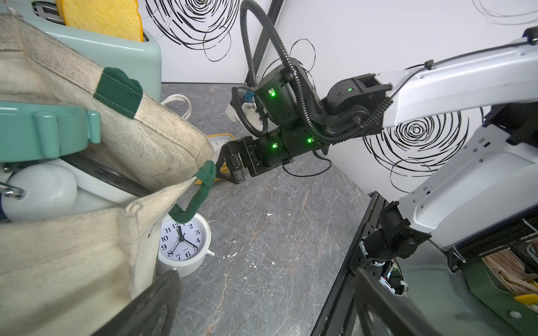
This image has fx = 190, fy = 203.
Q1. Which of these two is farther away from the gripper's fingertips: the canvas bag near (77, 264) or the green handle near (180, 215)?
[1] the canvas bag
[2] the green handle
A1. [2]

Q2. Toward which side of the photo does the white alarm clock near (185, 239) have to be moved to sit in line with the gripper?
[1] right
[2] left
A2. [1]

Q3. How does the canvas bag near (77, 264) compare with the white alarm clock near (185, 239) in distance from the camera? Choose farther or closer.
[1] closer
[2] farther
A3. [1]

